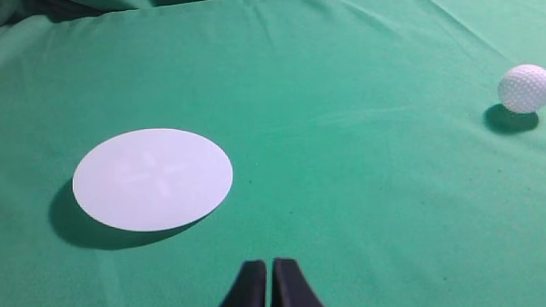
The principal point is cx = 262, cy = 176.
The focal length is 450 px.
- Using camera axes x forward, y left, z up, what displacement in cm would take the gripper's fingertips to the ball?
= 23.9, -20.8, 10.3
